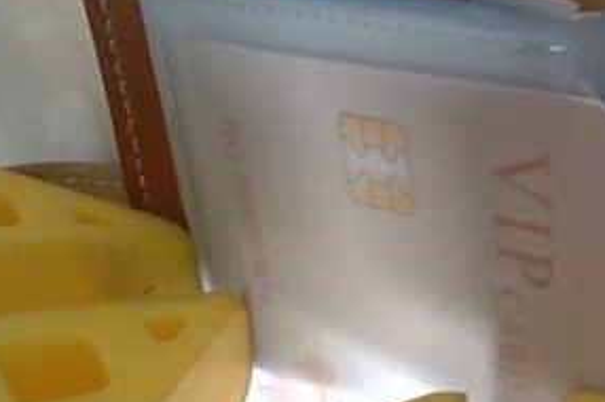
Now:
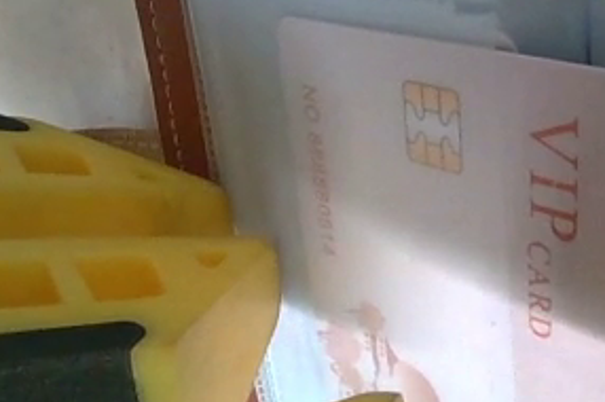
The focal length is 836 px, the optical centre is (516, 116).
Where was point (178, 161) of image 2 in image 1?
[146, 205]
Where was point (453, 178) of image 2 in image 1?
moved
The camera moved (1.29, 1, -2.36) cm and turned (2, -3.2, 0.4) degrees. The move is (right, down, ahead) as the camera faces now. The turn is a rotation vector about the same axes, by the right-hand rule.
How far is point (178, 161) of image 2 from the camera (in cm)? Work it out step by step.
Same point in image 1: (146, 205)
Lens distortion: small
Without the rotation = (146, 205) rotated by (-2, 3.2, -0.4) degrees = (200, 235)
Disparity in y = 235 - 161 = 74 px
Pixels from centre = 235 - 116 = 119 px
Depth = (focal length * move down - pixels from centre * move ahead) / disparity = (836 * 1 - 119 * (-2.36)) / 74 = (836 - (-280.84)) / 74 = 1116.84 / 74 = 15.1 cm
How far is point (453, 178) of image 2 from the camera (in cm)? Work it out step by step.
Same point in image 1: it moved, so can't triangulate
Depth ~ 10.6 cm
